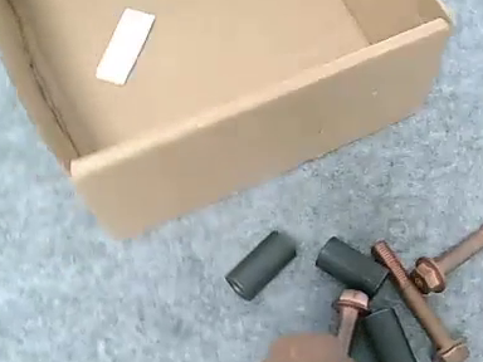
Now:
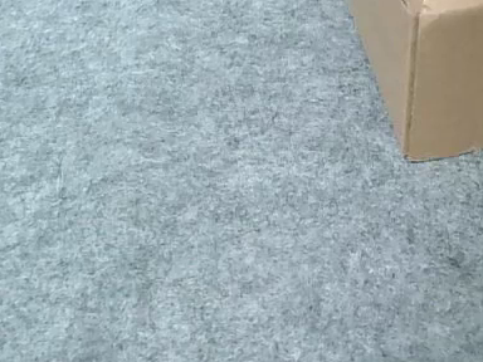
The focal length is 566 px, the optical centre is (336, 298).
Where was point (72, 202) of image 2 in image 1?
out of view
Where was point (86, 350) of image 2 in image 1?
out of view
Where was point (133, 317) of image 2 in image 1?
out of view
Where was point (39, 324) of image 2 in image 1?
out of view
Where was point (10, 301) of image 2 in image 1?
out of view
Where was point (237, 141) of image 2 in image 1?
out of view
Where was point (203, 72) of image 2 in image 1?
out of view
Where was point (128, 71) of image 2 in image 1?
out of view
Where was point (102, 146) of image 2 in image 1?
out of view
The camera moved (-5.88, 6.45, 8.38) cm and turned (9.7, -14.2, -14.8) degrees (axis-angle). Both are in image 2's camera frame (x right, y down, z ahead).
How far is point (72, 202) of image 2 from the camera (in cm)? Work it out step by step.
Match in image 1: out of view, so can't triangulate
Depth ≈ 22.7 cm
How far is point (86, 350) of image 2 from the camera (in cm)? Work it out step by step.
Match in image 1: out of view, so can't triangulate
Depth ≈ 19.7 cm
